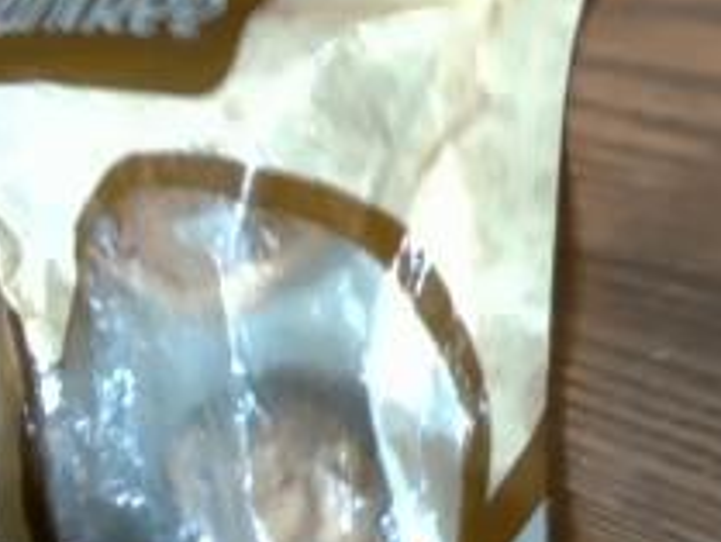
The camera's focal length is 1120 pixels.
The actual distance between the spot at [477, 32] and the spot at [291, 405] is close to 63 mm.
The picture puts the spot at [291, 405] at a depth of 172 mm.
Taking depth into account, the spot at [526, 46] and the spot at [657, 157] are 23 mm apart.
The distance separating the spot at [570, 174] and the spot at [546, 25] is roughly 21 mm.
